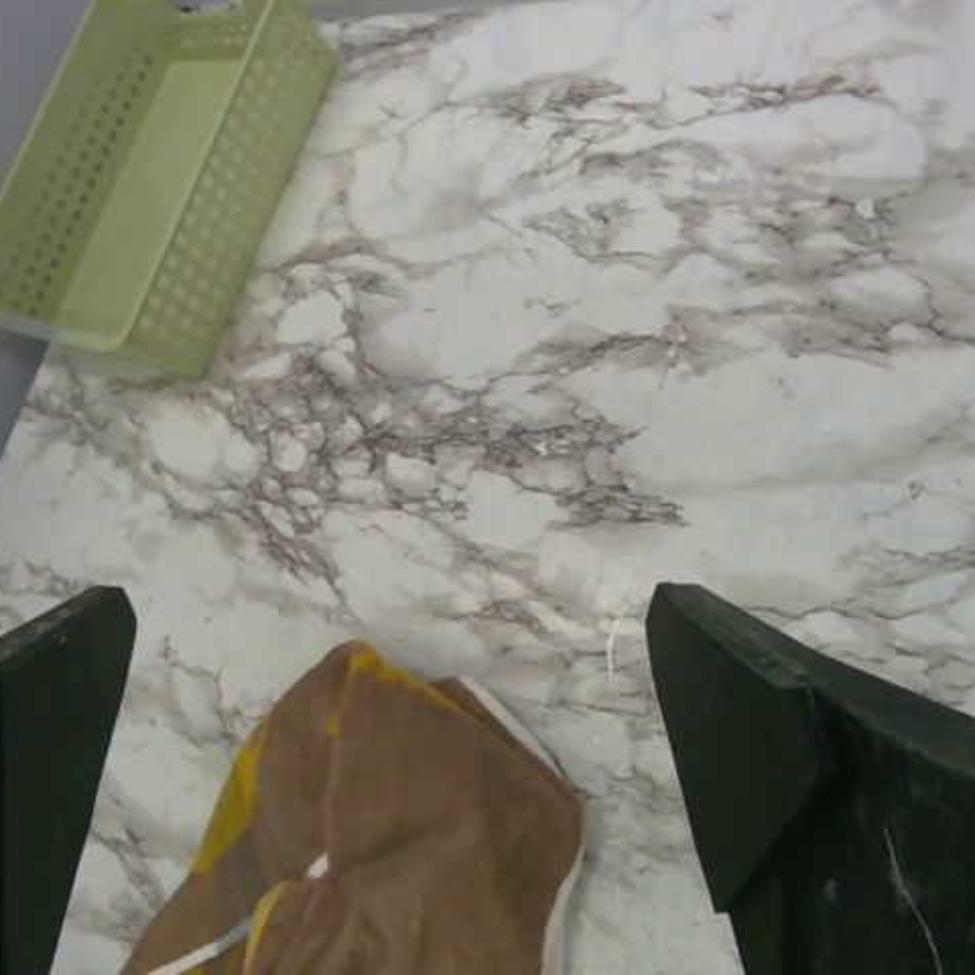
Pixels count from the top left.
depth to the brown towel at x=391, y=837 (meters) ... 0.395
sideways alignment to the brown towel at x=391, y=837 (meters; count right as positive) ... -0.011
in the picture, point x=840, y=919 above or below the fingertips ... below
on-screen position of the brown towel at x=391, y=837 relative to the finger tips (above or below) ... below
